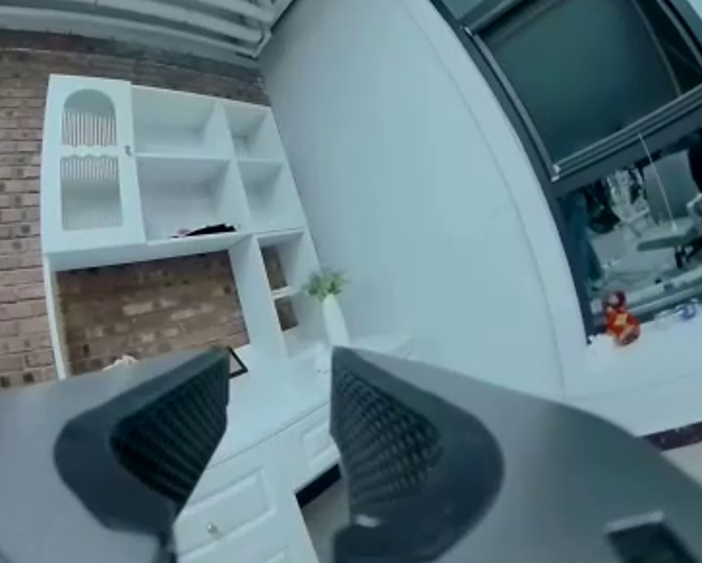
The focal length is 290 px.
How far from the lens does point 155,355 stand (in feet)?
3.155

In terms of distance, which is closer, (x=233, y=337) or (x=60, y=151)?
(x=60, y=151)

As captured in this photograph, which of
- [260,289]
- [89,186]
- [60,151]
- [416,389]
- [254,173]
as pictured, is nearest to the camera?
[416,389]

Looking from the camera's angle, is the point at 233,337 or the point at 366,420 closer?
the point at 366,420

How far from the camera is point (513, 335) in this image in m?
1.137

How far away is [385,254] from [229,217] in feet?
2.405

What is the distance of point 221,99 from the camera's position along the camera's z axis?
102.5 cm

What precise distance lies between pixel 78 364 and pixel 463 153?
1.621 metres

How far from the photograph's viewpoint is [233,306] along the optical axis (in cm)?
124.3

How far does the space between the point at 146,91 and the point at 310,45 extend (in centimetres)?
105.1

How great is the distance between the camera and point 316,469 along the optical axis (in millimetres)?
648

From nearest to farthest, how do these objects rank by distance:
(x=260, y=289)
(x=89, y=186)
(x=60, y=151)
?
(x=60, y=151) → (x=89, y=186) → (x=260, y=289)

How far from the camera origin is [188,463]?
0.089m

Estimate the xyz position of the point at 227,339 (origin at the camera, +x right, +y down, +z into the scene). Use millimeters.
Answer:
(-515, 268, 1200)

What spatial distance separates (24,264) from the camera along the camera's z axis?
24.37 inches

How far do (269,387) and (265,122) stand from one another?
1.181m

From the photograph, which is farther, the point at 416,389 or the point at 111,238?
the point at 111,238

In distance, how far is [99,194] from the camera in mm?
711

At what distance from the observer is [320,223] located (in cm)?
161.7

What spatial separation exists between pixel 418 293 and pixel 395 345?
41.8cm

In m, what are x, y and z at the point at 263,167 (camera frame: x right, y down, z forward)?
(-0.379, -0.506, 1.195)

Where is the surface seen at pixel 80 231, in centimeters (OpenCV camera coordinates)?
(-72.7, -9.8, 57.2)

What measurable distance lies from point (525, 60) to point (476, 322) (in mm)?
1169
